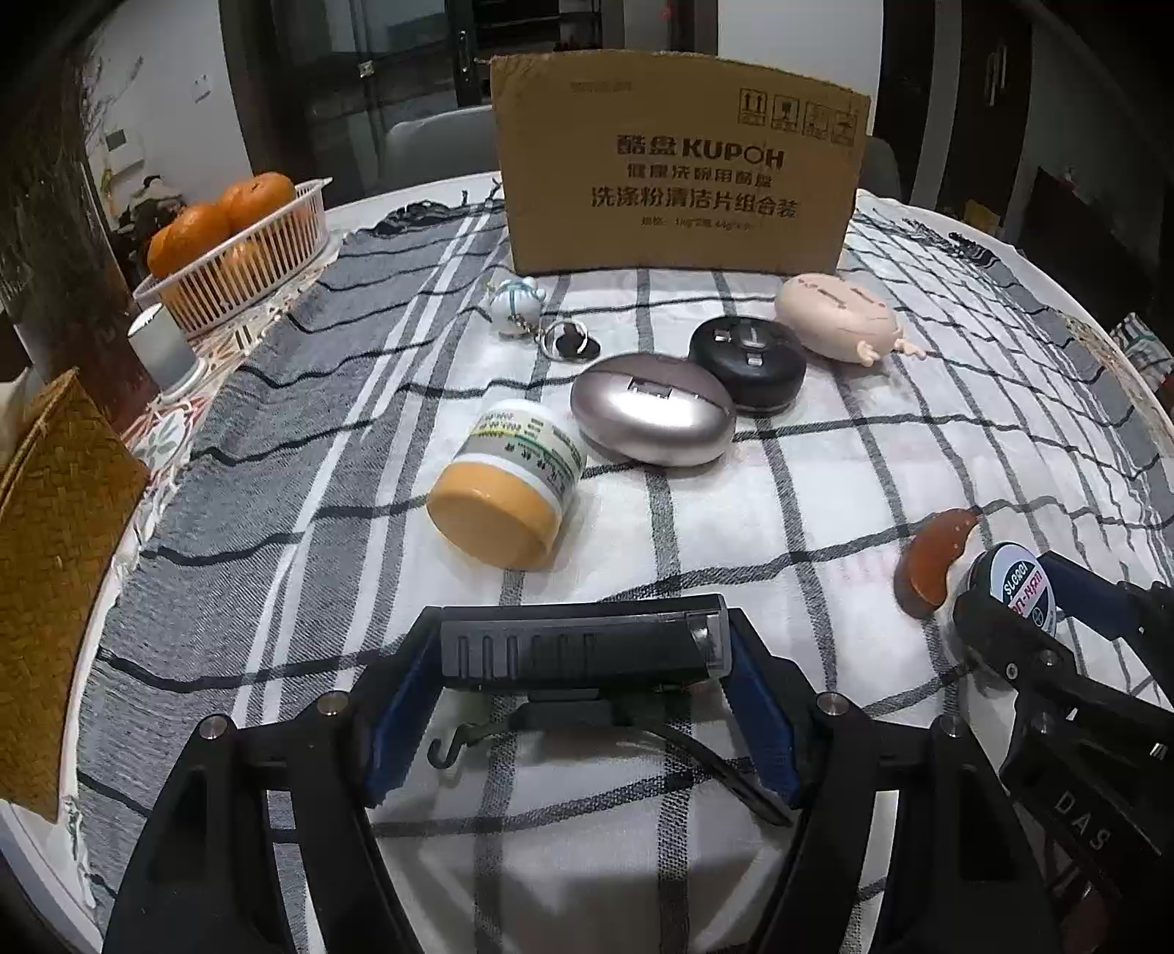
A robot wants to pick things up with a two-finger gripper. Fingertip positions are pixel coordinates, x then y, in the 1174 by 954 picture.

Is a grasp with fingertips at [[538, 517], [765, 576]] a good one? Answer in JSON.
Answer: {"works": false, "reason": "finger_hits_object"}

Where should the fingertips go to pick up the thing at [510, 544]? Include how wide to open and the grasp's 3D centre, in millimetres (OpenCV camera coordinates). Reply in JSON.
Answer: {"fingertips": [[396, 508], [646, 513]], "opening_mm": 86, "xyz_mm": [-22, 4, 148]}

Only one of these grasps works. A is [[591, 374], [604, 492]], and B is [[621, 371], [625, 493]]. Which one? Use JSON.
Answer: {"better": "B", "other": "blocked"}

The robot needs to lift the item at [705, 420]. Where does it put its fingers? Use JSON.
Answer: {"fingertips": [[545, 414], [759, 434]]}

